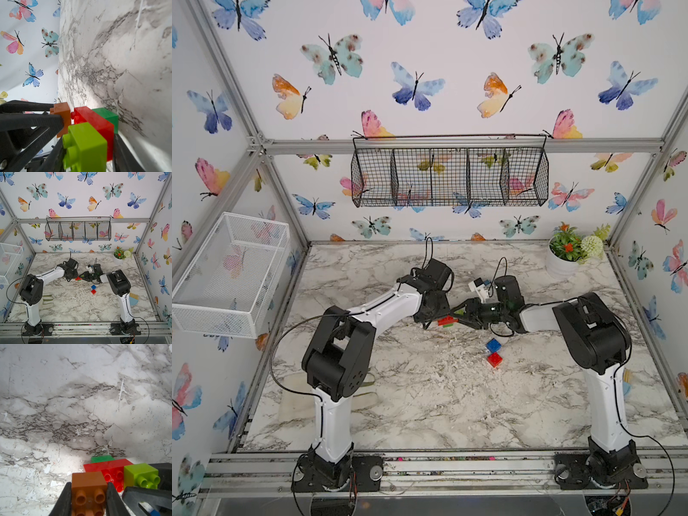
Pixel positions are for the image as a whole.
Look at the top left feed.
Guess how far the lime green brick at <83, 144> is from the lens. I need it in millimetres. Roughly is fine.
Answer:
62
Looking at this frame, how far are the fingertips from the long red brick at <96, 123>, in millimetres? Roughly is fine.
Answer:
19
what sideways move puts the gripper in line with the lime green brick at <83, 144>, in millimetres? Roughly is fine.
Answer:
3 to the left
